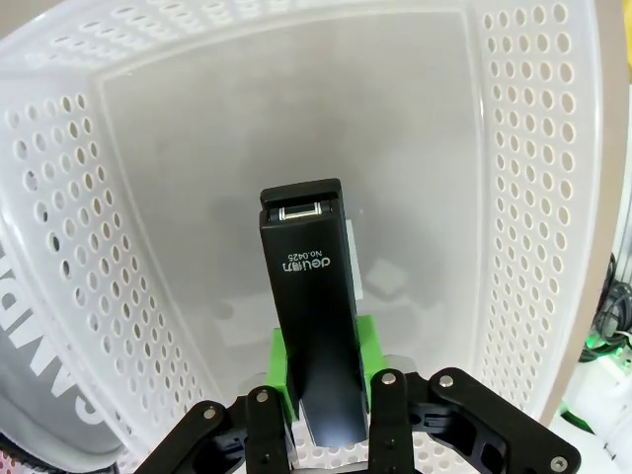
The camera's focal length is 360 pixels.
whether pixel (423,23) is farther from the viewer than the small black stapler near (312,308)
yes
dist pixel (590,173) to the small black stapler near (312,308)?
117 mm
When you look at this photo, can you tell me which of the two, pixel (205,356) or pixel (532,314), is positioned farther away from the camera that took it?
pixel (205,356)
Which is the far one, pixel (480,432) or pixel (524,63)?
pixel (524,63)
what depth is pixel (590,173) at
107 mm
distance from camera to pixel (382,107)?
159 mm
Between pixel (205,356) and pixel (423,23), how far is it?
221 mm
